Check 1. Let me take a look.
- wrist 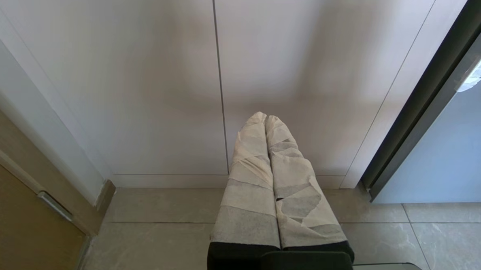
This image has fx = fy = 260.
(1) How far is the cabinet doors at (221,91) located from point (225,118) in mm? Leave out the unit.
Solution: 105
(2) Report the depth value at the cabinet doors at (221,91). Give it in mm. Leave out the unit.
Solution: 735
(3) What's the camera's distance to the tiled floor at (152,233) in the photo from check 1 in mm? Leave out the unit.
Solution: 1009
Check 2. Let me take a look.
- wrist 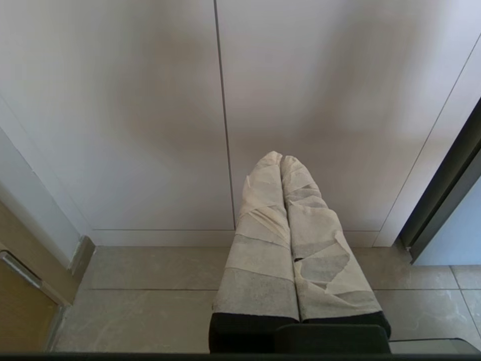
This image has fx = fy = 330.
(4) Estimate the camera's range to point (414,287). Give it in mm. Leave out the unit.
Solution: 1015
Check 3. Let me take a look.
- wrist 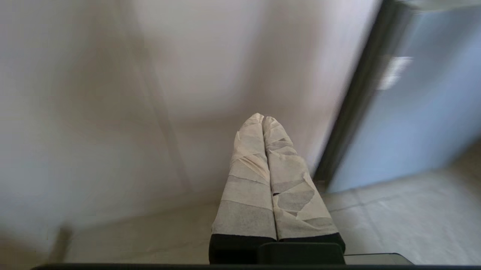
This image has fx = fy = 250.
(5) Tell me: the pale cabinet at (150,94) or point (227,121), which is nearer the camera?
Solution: pale cabinet at (150,94)
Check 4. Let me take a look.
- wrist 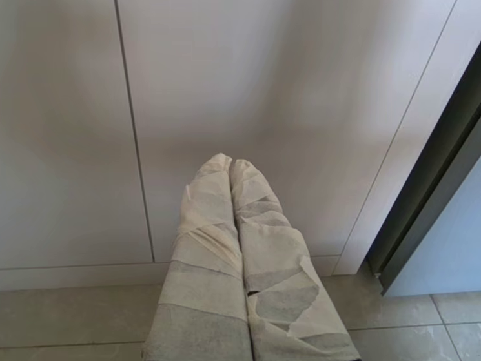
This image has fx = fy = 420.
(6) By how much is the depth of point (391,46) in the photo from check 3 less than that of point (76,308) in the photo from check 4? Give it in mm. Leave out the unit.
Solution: 435
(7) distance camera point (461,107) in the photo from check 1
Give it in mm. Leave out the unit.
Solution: 665
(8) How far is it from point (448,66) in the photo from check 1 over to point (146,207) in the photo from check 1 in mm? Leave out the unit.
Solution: 1084
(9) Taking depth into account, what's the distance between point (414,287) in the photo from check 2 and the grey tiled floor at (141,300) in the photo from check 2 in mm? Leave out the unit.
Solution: 851
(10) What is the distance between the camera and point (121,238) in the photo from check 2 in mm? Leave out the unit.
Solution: 1099
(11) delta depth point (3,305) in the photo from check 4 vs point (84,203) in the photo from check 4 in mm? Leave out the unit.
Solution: 184
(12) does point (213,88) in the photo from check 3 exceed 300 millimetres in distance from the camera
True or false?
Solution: true
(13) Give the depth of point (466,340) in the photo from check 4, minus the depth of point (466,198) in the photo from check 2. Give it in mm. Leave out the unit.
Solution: 293
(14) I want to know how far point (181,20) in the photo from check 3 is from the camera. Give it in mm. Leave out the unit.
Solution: 490
